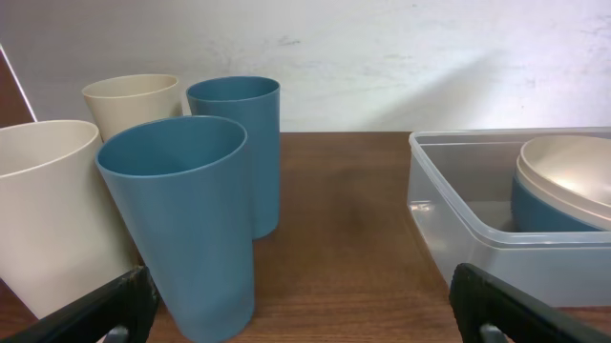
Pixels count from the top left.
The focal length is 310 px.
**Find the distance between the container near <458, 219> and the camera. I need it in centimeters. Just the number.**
25.1

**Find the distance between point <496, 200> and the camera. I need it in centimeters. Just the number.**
41.6

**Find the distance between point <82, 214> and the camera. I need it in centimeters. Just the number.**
21.4

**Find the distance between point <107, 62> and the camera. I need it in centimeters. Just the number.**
57.1

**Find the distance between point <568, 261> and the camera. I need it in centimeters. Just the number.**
23.1

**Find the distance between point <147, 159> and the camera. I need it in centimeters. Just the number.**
22.9

